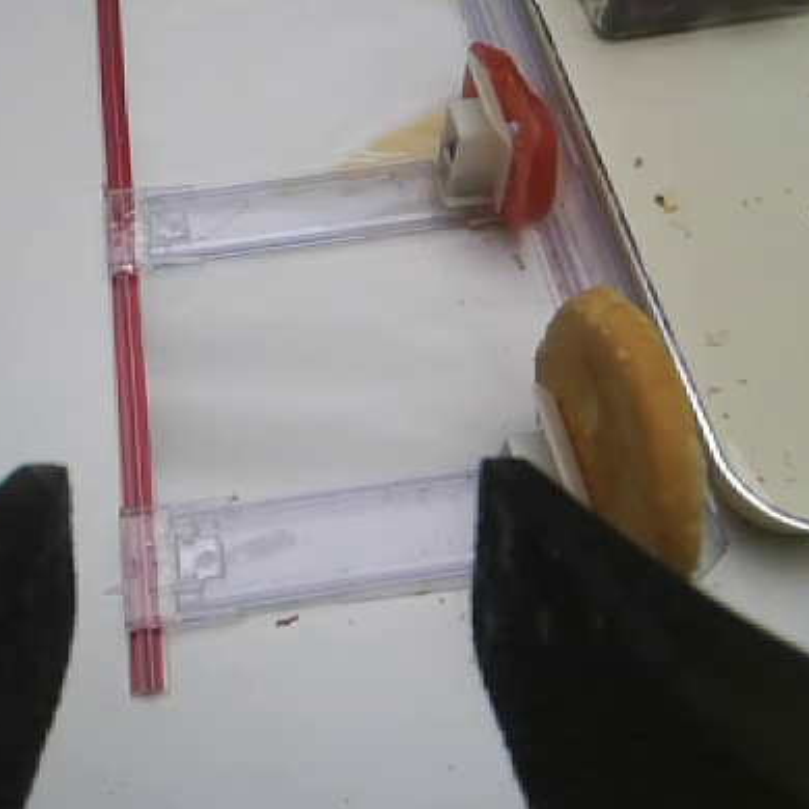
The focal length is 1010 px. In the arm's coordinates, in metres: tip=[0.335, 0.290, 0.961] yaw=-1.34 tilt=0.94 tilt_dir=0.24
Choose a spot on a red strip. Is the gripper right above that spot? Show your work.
Red strip: at (129, 345)
Going straight down, the gripper lands at: (279, 783)
Gap right in the image ≈ -0.054 m
Gap up in the image ≈ 0.148 m
Image right, in the arm's axes = (cos(yaw), sin(yaw)) = (cos(-1.34), sin(-1.34)) = (0.229, -0.973)
Image up, in the arm's axes = (-sin(yaw), cos(yaw)) = (0.973, 0.229)
Move = gap right * image right + gap up * image up = -0.054 * (0.229, -0.973) + 0.148 * (0.973, 0.229) = (0.132, 0.086) m
Target = tip + move = (0.335, 0.290) + (0.132, 0.086) = (0.467, 0.376) m
Length of the move = sqrt(0.132^2 + 0.086^2) = 0.158 m
Lined up (within 0.02 m)? 0.158 >= 0.02, so no
